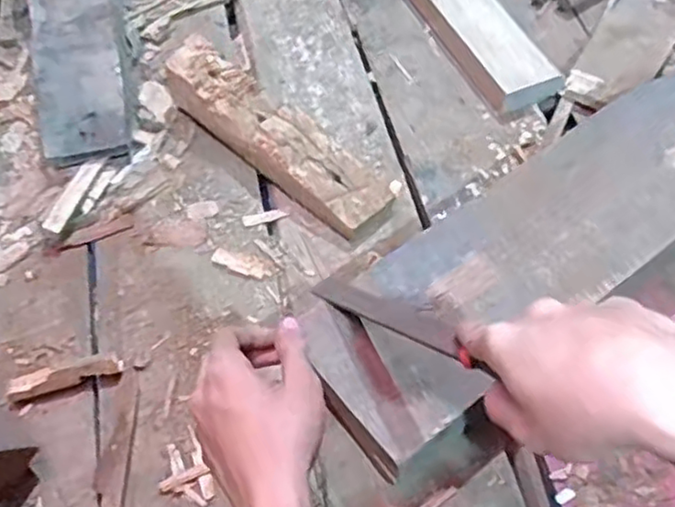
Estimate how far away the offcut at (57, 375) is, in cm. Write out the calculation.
Edge pixels: (5, 394), (120, 360)
Actual size ~ 10.9 cm
Apparent size = sqrt((120 - 5)**2 + (394 - 360)**2) = 120 px
Focal length ~ 670 px
Distance = focal length * actual size / apparent size = 670 * 10.9 / 120 = 60.9 cm
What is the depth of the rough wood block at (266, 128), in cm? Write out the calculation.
Edge pixels: (172, 53), (375, 217)
Actual size ~ 28.2 cm
Apparent size = sqrt((375 - 172)**2 + (217 - 53)**2) = 261 px
Distance = focal length * actual size / apparent size = 670 * 28.2 / 261 = 72.4 cm
